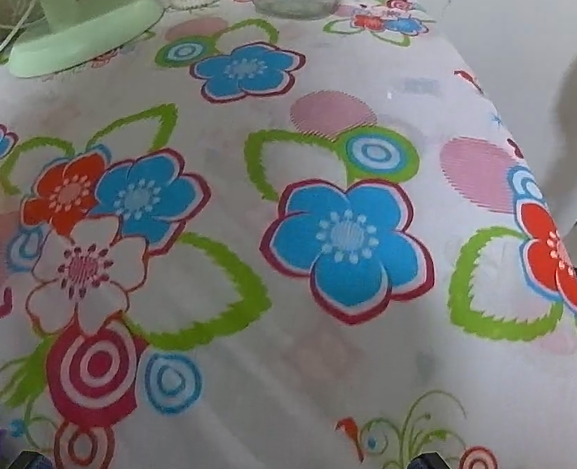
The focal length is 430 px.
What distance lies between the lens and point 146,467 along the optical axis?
0.14m

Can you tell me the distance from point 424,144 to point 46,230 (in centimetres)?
22.7

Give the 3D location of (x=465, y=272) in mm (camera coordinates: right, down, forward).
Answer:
(85, 14, 195)

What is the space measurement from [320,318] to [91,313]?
0.11 meters

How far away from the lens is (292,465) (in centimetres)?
14.2

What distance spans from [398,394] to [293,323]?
5.3 centimetres

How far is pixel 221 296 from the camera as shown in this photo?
188 millimetres

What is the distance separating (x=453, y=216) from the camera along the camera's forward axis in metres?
0.22

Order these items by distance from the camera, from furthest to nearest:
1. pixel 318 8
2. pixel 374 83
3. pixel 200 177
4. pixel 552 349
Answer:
pixel 318 8
pixel 374 83
pixel 200 177
pixel 552 349

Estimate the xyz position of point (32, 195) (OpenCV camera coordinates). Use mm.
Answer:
(-159, -33, 240)

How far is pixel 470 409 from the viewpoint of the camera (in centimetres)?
15.4

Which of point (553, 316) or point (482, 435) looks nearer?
point (482, 435)

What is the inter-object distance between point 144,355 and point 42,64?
1.106ft

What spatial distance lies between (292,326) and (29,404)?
123 mm

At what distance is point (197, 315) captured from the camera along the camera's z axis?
0.18m

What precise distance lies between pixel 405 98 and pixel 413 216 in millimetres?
112

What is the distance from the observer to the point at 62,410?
154 millimetres

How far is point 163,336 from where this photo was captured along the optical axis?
0.577 ft

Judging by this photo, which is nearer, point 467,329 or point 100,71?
point 467,329

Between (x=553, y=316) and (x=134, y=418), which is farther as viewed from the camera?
(x=553, y=316)

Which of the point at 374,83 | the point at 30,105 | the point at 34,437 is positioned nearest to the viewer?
the point at 34,437

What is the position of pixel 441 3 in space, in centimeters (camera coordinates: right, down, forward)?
(20.6, -31.3, 48.9)

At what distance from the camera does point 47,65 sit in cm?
35.0
